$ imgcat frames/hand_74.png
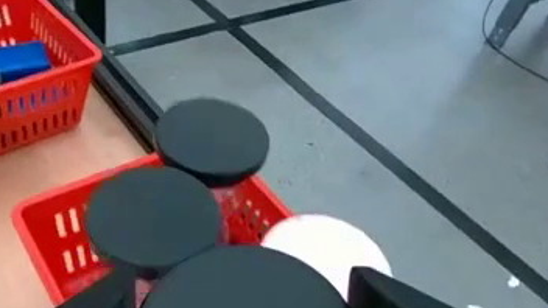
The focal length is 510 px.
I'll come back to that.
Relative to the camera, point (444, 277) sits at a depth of 1.35 m.
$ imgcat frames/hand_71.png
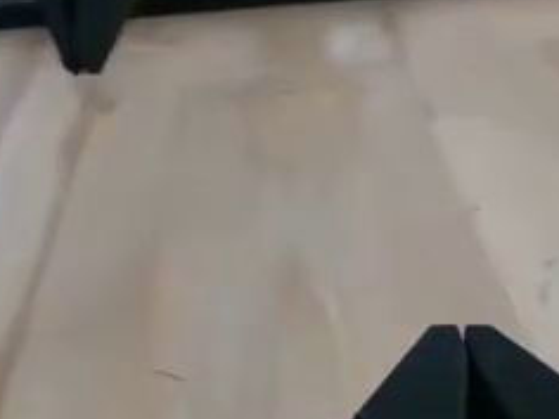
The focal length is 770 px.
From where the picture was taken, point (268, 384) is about 0.27 m away.
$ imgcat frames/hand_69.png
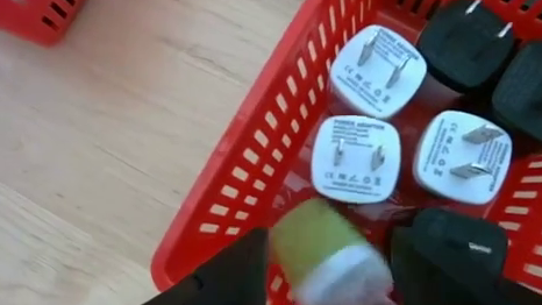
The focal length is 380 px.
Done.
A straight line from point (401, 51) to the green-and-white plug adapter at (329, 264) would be 0.07 m long.
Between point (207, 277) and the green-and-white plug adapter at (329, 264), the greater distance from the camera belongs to the green-and-white plug adapter at (329, 264).
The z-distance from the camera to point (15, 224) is 0.17 m.
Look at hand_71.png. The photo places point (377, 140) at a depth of 0.41 m.
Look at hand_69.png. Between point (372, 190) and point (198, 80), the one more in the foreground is point (372, 190).
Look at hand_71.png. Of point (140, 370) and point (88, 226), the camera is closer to point (140, 370).
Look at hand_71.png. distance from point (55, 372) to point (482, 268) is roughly 0.17 m
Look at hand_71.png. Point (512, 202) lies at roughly 0.35 m from the camera.
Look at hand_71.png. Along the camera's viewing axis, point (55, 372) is 0.29 m out.
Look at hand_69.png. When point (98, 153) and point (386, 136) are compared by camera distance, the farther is point (98, 153).
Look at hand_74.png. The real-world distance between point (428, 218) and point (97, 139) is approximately 1.31 m.
